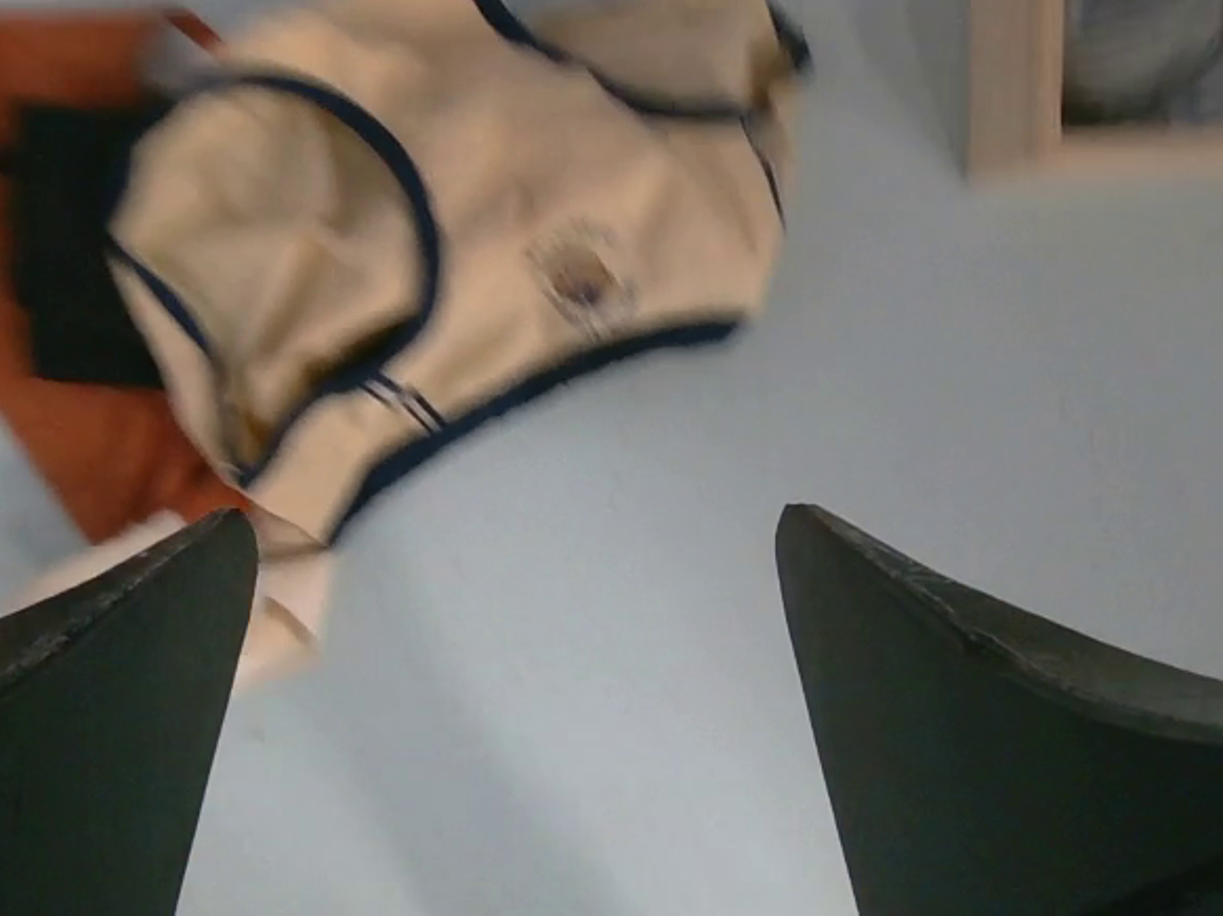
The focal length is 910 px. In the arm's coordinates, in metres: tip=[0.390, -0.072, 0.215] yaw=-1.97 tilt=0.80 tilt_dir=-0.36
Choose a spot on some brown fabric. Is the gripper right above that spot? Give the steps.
Brown fabric: pixel (125, 469)
Going straight down, the gripper lands at: (544, 423)
Gap right in the picture ≈ -0.157 m
Gap up in the picture ≈ -0.014 m
Picture right, in the arm's axes = (cos(yaw), sin(yaw)) = (cos(-1.97), sin(-1.97)) = (-0.389, -0.921)
Picture up, in the arm's axes = (-sin(yaw), cos(yaw)) = (0.921, -0.389)
Move = gap right · picture right + gap up · picture up = -0.157 · (-0.389, -0.921) + (-0.014) · (0.921, -0.389) = (0.048, 0.150) m
Goal = tip + move = (0.390, -0.072) + (0.048, 0.150) = (0.438, 0.078) m
Distance to move = √(0.048² + 0.150²) = 0.157 m
Lined up (within 0.02 m)? 0.157 ≥ 0.02, so no
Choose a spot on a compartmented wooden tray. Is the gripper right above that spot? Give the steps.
Compartmented wooden tray: pixel (1020, 139)
Going straight down, the gripper lands at: (544, 423)
Gap right in the picture ≈ 0.166 m
Gap up in the picture ≈ 0.100 m
Picture right, in the arm's axes = (cos(yaw), sin(yaw)) = (cos(-1.97), sin(-1.97)) = (-0.389, -0.921)
Picture up, in the arm's axes = (-sin(yaw), cos(yaw)) = (0.921, -0.389)
Move = gap right · picture right + gap up · picture up = 0.166 · (-0.389, -0.921) + 0.100 · (0.921, -0.389) = (0.028, -0.192) m
Goal = tip + move = (0.390, -0.072) + (0.028, -0.192) = (0.418, -0.264) m
Distance to move = √(0.028² + (-0.192)²) = 0.194 m
Lined up (within 0.02 m)? 0.194 ≥ 0.02, so no
